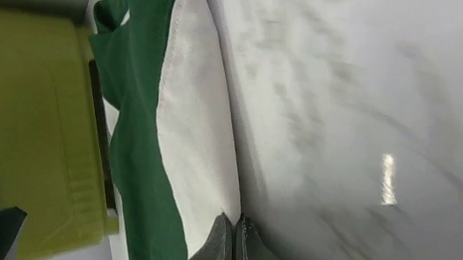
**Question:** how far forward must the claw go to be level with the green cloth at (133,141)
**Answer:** About 12.4cm, forward only.

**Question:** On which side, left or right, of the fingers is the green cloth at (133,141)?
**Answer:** I'd say left.

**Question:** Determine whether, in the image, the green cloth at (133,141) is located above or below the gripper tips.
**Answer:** In the image, the green cloth at (133,141) is above the gripper tips.

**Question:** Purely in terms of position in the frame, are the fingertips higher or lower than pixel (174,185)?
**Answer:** The fingertips are lower in the frame.

